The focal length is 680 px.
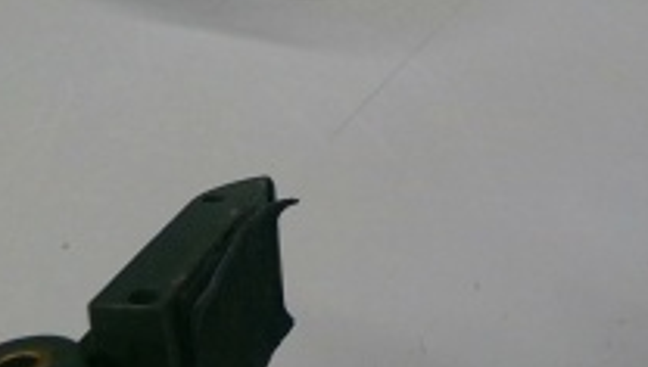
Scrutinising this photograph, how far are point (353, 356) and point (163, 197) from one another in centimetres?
9.9

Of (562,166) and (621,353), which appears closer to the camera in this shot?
(621,353)

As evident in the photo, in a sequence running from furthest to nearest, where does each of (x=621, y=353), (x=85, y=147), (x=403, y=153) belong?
(x=85, y=147) → (x=403, y=153) → (x=621, y=353)

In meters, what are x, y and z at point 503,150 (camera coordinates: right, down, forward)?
(0.057, -0.010, 0.210)

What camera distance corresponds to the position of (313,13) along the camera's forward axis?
31.3 centimetres

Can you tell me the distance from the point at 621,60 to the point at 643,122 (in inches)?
1.45

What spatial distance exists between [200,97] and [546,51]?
0.445 ft

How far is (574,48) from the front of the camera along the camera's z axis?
244 millimetres

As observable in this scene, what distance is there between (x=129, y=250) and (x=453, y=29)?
14.9 centimetres

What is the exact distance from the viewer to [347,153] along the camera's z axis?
229 mm

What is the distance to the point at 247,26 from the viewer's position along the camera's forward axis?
31.8 centimetres

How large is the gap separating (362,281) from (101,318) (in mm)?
118

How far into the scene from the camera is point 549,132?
0.693ft

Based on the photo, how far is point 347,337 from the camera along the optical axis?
172 mm

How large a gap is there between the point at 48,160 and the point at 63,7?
0.144 meters

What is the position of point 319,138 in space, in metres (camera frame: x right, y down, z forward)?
(-0.001, -0.015, 0.239)

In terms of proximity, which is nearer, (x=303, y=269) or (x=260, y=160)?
(x=303, y=269)

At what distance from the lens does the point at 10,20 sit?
0.387 meters

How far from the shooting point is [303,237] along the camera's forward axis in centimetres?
20.4

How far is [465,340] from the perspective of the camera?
0.530ft

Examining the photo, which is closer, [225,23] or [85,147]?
[85,147]

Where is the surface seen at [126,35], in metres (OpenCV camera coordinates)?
(-0.090, -0.069, 0.339)

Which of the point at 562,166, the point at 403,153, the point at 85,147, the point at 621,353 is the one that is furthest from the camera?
the point at 85,147
